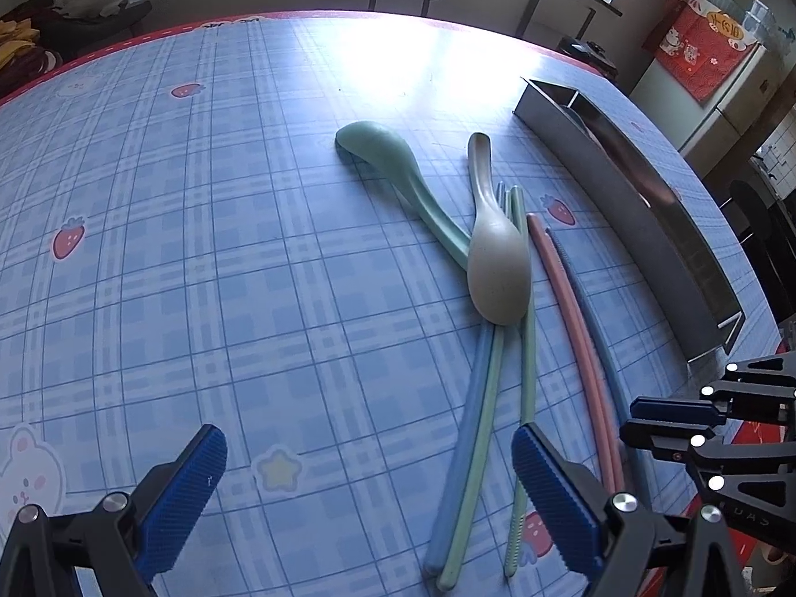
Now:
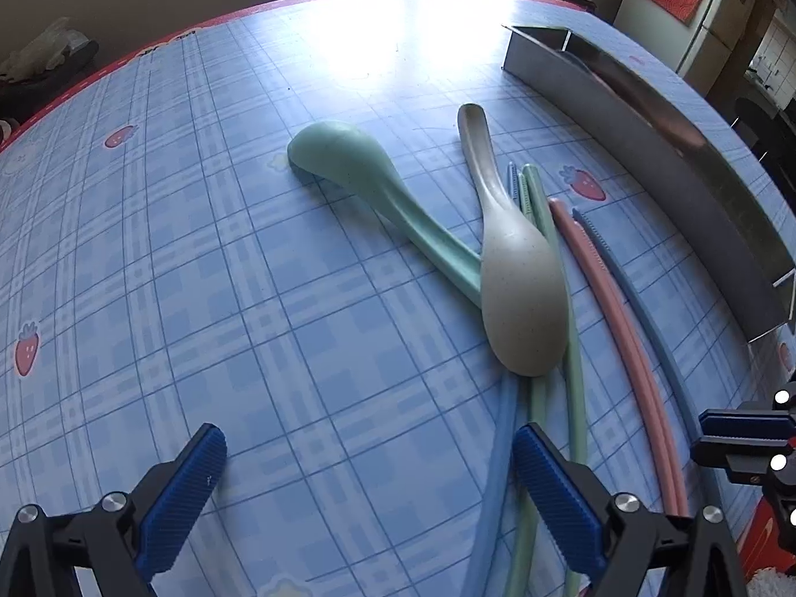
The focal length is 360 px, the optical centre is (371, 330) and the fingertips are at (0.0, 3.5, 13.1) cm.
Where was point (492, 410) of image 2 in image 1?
[467, 348]
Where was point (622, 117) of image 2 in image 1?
[602, 167]
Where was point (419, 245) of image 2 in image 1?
[427, 222]
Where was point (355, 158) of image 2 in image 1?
[390, 152]
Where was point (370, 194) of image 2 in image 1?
[398, 179]
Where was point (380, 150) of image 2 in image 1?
[409, 151]
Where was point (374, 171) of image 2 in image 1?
[404, 164]
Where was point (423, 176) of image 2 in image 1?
[435, 178]
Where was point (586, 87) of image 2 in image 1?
[579, 139]
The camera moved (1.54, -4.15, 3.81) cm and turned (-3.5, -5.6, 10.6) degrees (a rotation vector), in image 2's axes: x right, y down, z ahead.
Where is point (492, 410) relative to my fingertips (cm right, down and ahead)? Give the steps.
Match in image 1: (467, 348)
Lens distortion: small
Corrected for the turn = (467, 348) rotated by (3.5, 5.6, -10.6) degrees = (505, 304)
Parallax in y = 304 - 410 = -106 px
Pixels from centre = 304 - 330 = -26 px
Depth = (focal length × move down - pixels from centre × move ahead) / parallax = (360 × (-4.15) - (-26) × 3.81) / (-106) = (-1494 - (-99.06)) / (-106) = -1394.94 / (-106) = 13.2 cm
Right of the camera ≈ 4.7 cm
Down from the camera ≈ 3.1 cm
From the fingertips = (right, down, depth) - fingertips = (4.7, 3.1, 13.2) - (0.0, 3.5, 13.1) = (4.7, -0.4, 0.1) cm
Between the fingers? maybe
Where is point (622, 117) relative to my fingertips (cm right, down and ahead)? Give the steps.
Match in image 1: (602, 167)
Lens distortion: too large to triangulate
Depth ≈ 15.2 cm
Right of the camera ≈ 15.6 cm
Down from the camera ≈ -13.2 cm
From the fingertips = (right, down, depth) - fingertips = (15.6, -13.2, 15.2) - (0.0, 3.5, 13.1) = (15.6, -16.7, 2.1) cm
Between the fingers? no
